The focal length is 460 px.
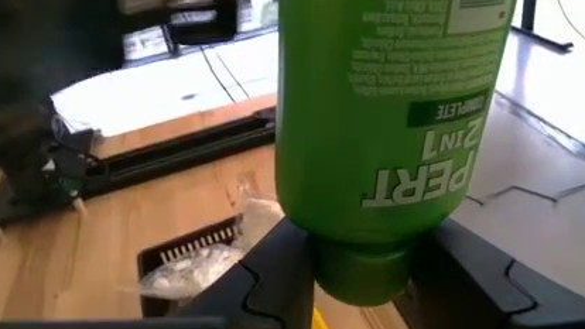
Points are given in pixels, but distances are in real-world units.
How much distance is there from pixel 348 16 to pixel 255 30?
145.17 inches

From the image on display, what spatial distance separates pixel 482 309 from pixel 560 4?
3.819 metres

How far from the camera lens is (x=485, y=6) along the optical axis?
0.216ft

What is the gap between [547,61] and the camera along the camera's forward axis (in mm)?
2575

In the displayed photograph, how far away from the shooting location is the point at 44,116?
2.046 feet

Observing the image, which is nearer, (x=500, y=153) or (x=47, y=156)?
(x=47, y=156)

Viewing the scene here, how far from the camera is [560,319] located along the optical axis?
0.055 metres

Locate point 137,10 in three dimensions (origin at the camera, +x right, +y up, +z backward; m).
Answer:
(-0.066, 0.066, -0.197)

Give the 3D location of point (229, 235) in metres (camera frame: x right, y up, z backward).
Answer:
(-0.063, -0.072, -0.478)

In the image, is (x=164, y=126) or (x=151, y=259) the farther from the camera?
(x=164, y=126)

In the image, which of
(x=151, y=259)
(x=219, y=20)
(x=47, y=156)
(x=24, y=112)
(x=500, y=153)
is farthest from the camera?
(x=500, y=153)

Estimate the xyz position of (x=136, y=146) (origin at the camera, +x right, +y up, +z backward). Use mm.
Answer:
(-248, 30, -747)

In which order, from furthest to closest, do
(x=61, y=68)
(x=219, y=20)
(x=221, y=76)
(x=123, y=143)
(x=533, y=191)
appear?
(x=221, y=76), (x=533, y=191), (x=123, y=143), (x=219, y=20), (x=61, y=68)

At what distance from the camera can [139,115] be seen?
288.2 cm

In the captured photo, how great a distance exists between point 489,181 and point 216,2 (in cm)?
181.9

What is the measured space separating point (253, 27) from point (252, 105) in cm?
297.2

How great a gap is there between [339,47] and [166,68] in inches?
143.25

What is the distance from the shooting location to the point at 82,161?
69.9 centimetres

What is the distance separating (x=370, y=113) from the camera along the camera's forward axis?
0.073 metres

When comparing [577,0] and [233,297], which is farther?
[577,0]

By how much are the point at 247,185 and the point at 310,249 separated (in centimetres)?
53.7

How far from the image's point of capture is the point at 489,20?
6.7cm

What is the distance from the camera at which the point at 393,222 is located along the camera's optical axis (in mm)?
82
